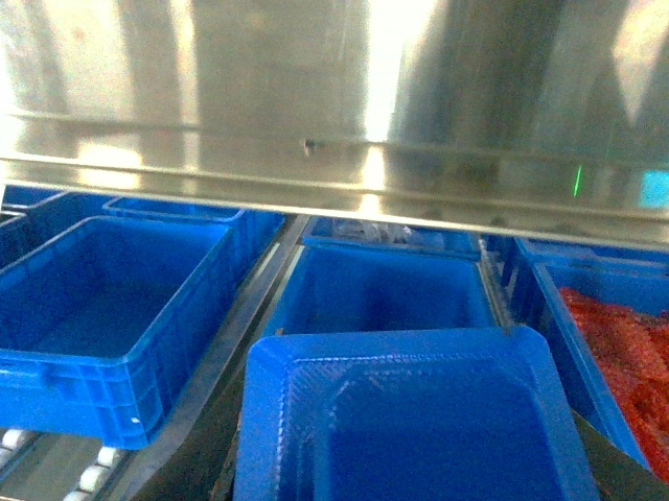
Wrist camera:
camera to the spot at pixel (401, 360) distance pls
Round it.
Close to 7cm.

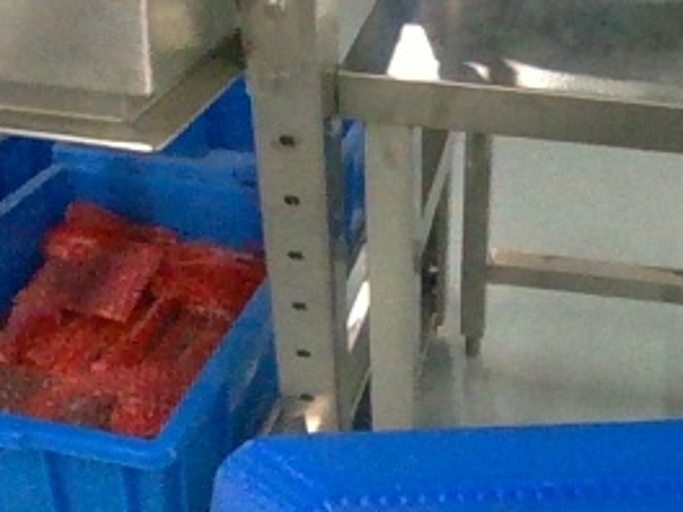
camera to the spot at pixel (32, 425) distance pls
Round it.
Close to 84cm.

